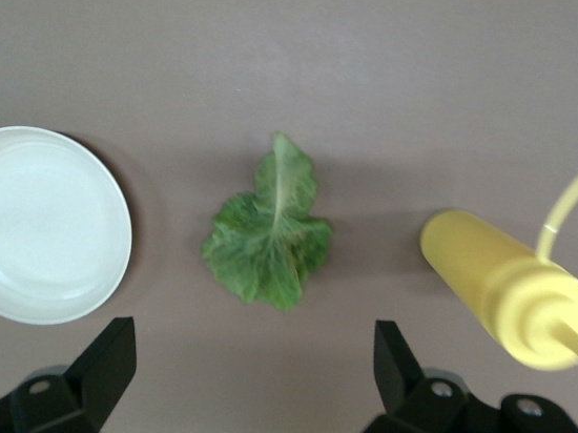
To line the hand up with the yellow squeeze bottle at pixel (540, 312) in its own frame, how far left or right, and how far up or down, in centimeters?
right: 16.0 centimeters / down: 2.4 centimeters
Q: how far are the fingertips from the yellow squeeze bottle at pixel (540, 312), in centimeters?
17.5 centimeters
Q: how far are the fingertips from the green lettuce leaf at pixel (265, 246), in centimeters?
22.8 centimeters
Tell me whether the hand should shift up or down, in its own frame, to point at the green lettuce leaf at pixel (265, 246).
down
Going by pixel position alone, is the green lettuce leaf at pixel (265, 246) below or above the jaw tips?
above
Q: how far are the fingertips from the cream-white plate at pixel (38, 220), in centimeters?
34.2 centimeters
